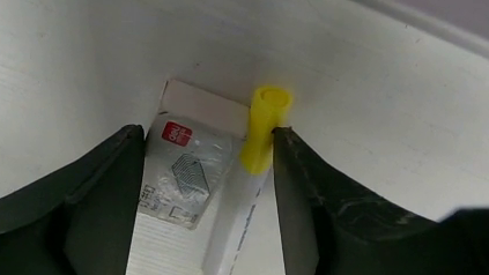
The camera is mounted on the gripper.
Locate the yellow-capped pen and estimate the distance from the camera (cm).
[244, 198], 17.1 cm
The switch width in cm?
I can't see the switch here.
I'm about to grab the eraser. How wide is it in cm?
roughly 2.9 cm
